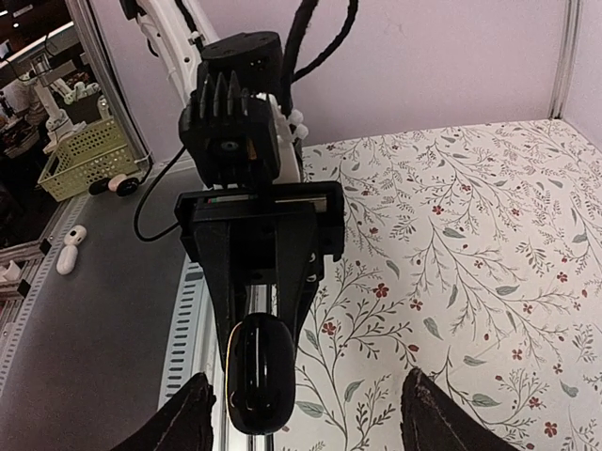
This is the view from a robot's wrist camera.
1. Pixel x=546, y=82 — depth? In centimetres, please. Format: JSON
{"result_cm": 57.6}
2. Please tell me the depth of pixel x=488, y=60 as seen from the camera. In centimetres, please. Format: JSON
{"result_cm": 55.5}
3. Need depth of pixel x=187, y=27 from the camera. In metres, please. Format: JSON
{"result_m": 0.265}
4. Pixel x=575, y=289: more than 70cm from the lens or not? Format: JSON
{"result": false}
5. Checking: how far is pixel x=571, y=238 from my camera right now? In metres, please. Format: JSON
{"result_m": 0.354}
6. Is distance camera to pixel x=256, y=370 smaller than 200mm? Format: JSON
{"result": true}
